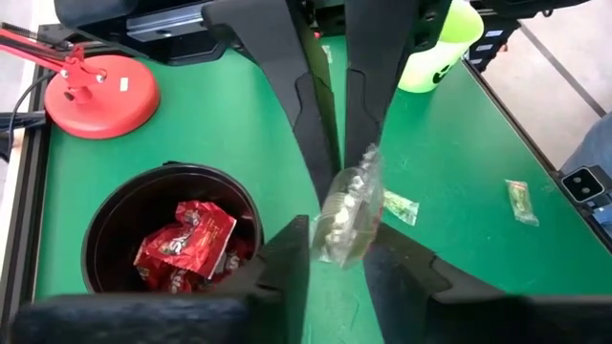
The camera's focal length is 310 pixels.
Does the point at (268, 226) appear deeper in the image than the point at (245, 103)? Reply YES or NO. NO
What's the depth of the point at (538, 110) in this frame? Answer in a sentence. The depth of the point at (538, 110) is 1831 millimeters.
The point at (60, 280) — depth? Answer in a sentence. The distance between the lens and the point at (60, 280) is 341 millimeters.
From where this photo was taken, how far away is the point at (337, 298)? Answer in a sentence. Relative to the camera, the point at (337, 298) sits at a depth of 365 millimeters.
